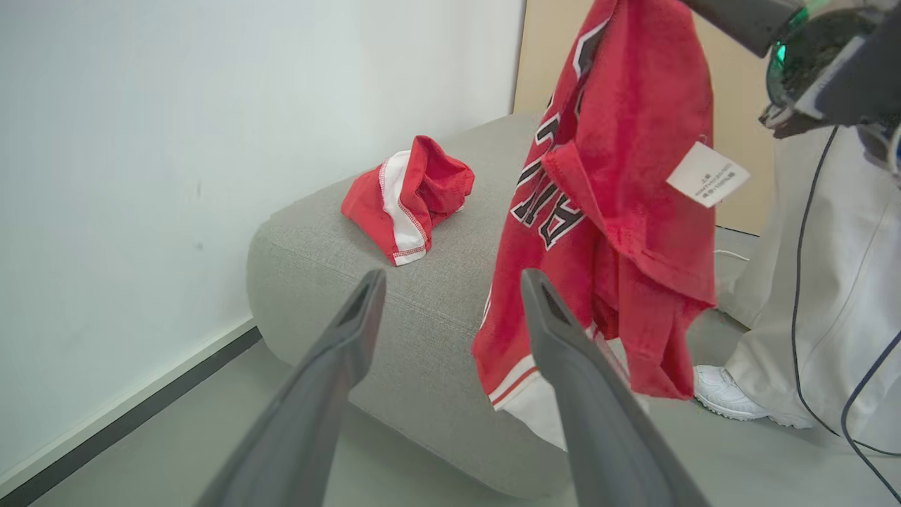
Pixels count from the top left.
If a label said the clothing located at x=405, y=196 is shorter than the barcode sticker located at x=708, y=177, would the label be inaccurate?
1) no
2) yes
2
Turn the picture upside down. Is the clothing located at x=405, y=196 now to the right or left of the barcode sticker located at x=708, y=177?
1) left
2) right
2
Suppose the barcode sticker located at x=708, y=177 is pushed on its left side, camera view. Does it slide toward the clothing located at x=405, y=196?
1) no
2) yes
1
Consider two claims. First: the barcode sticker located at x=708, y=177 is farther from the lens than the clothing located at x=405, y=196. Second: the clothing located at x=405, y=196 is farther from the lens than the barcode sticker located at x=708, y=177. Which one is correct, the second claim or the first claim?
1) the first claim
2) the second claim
2
